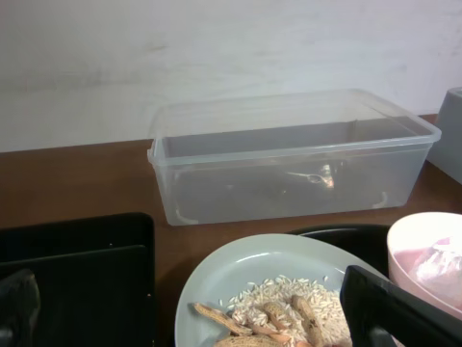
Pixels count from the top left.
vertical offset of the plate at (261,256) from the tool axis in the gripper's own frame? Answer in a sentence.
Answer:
The TCP, moving up or down in the end effector's frame to center on the plate at (261,256), needs to go 12.5 centimeters down.
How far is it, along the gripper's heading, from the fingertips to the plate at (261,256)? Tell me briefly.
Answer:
Around 15.7 centimeters forward.
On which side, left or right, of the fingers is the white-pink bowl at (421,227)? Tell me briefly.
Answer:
Should be right.
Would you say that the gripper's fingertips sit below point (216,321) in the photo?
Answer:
No.
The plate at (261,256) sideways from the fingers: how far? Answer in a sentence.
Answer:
It's 6.5 centimeters right.
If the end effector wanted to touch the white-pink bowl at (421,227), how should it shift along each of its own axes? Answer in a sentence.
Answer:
It's 20.9 centimeters right, 9.6 centimeters down and 16.2 centimeters forward in the gripper's frame.
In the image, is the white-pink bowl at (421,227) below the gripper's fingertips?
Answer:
No.
